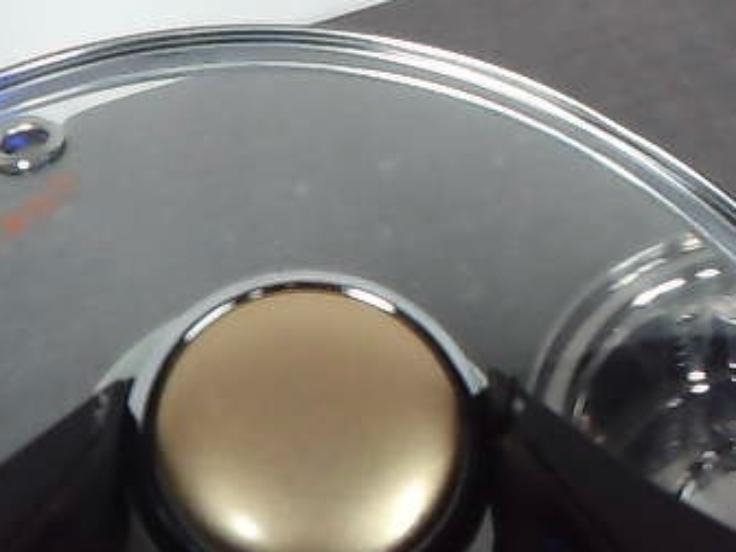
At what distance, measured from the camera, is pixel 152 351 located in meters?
0.137

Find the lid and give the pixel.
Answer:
[250,231]

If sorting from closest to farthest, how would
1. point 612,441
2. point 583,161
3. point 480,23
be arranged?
point 583,161, point 612,441, point 480,23

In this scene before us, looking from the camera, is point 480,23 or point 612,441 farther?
point 480,23

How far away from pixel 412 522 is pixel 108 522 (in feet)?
0.114

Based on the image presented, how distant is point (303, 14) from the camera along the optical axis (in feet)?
2.754

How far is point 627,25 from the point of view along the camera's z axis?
31.09 inches

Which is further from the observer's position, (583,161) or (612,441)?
(612,441)

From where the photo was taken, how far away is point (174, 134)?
0.694 ft

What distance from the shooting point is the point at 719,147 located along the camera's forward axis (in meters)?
0.677

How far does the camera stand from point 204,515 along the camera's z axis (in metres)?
0.112

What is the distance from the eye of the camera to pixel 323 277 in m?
0.128

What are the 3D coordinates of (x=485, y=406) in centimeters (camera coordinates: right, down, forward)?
(1.4, 1.6, 12.5)

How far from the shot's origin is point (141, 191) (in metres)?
0.210

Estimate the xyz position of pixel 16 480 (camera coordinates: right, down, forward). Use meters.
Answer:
(-0.035, 0.021, 0.100)

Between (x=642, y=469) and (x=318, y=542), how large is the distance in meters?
0.231

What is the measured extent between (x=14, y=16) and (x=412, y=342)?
0.754 metres
